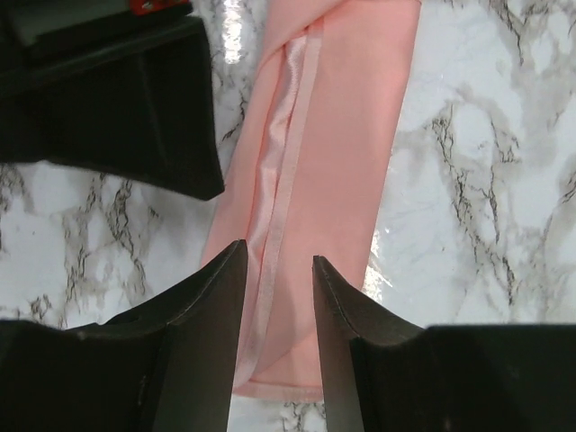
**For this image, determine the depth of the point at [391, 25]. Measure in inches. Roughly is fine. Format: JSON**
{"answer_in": 8}

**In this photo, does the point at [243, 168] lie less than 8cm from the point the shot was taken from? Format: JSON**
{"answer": false}

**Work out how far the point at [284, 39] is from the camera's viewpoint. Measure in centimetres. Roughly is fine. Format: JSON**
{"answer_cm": 19}

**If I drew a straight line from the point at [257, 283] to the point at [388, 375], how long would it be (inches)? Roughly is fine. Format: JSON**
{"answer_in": 6}

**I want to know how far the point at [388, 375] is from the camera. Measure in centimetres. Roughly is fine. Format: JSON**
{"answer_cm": 4}

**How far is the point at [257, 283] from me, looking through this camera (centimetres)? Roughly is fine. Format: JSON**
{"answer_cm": 19}

